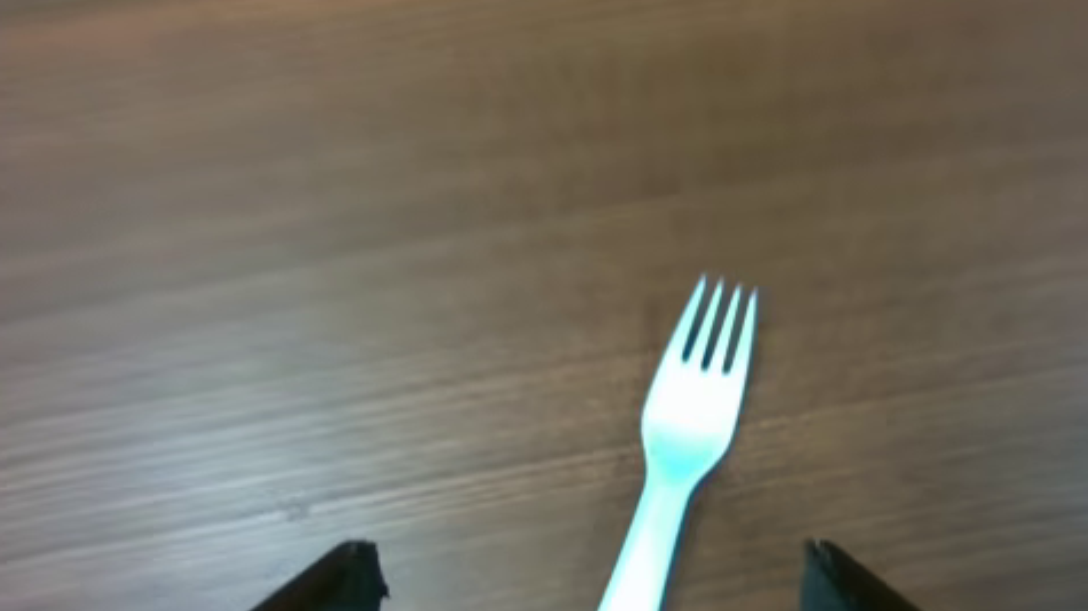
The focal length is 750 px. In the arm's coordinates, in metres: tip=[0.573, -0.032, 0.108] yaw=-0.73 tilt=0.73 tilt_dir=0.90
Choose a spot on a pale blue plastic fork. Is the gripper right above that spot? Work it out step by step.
Pale blue plastic fork: pixel (692, 406)
Spot straight below the gripper: (611, 546)
Offset right in the picture ≈ 0.023 m
Offset up in the picture ≈ 0.040 m
Picture right, in the arm's axes = (cos(yaw), sin(yaw)) = (cos(-0.73), sin(-0.73)) = (0.745, -0.667)
Picture up, in the arm's axes = (-sin(yaw), cos(yaw)) = (0.667, 0.745)
Move = offset right × picture right + offset up × picture up = 0.023 × (0.745, -0.667) + 0.040 × (0.667, 0.745) = (0.044, 0.014) m
New position = tip + move = (0.573, -0.032) + (0.044, 0.014) = (0.617, -0.018) m
Length of the move = √(0.044² + 0.014²) = 0.046 m
Lined up (within 0.02 m)? 0.046 ≥ 0.02, so no
